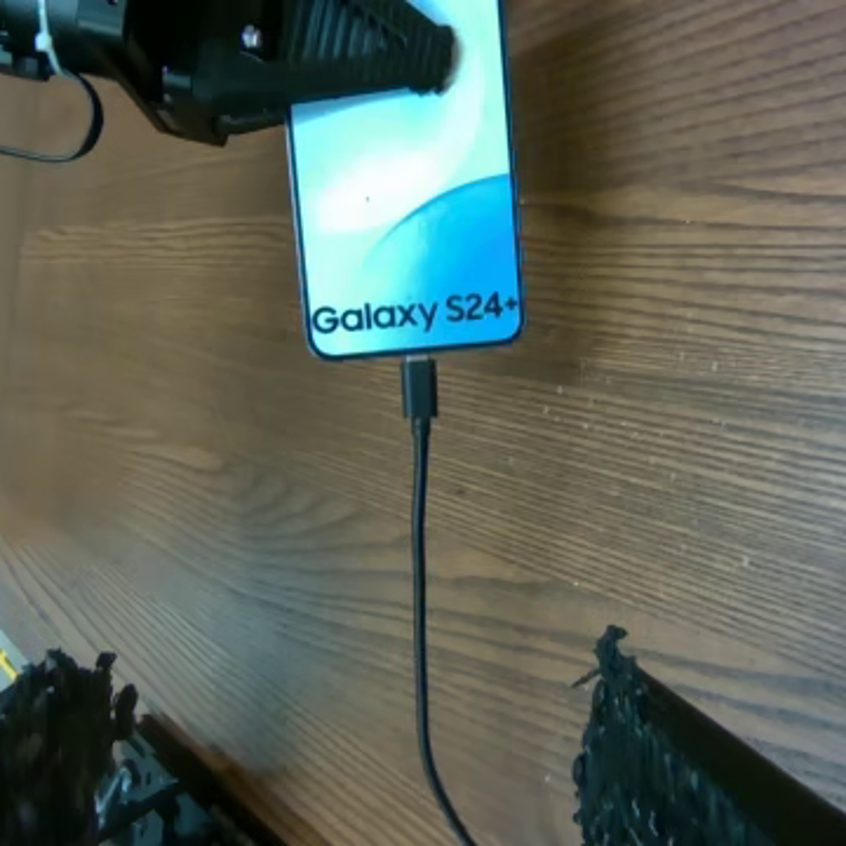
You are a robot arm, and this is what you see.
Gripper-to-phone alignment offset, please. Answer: right 0.5 inches, then up 1.8 inches
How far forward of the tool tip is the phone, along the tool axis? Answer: 7.7 inches
